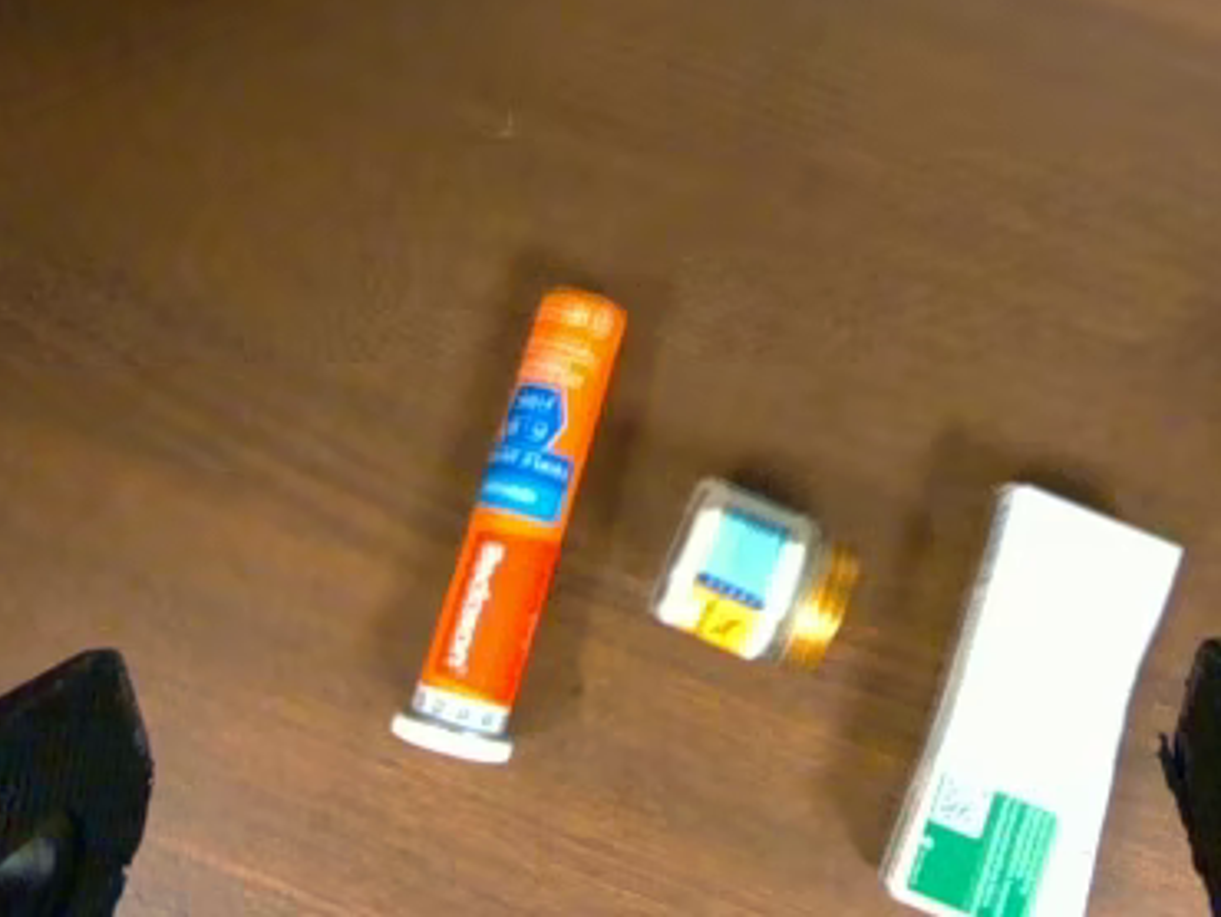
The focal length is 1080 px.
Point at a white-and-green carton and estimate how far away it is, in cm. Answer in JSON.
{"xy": [1037, 704], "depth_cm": 30.1}
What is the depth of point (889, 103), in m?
0.390
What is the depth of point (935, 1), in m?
0.403
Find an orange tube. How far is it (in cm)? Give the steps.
Pixel: (519, 516)
Endpoints: (445, 754), (599, 294)
Size in the image = √((599 - 445)² + (754 - 294)²) = 485 px
Actual size ≈ 14.1 cm
Depth = focal length × actual size / size in the image = 1080 × 14.1 / 485 = 31.4 cm
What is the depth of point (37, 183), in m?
0.377
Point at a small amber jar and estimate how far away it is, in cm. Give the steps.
Pixel: (750, 572)
Endpoints: (677, 544), (843, 616)
Size in the image = √((843 - 677)² + (616 - 544)²) = 181 px
Actual size ≈ 5.1 cm
Depth = focal length × actual size / size in the image = 1080 × 5.1 / 181 = 30.4 cm
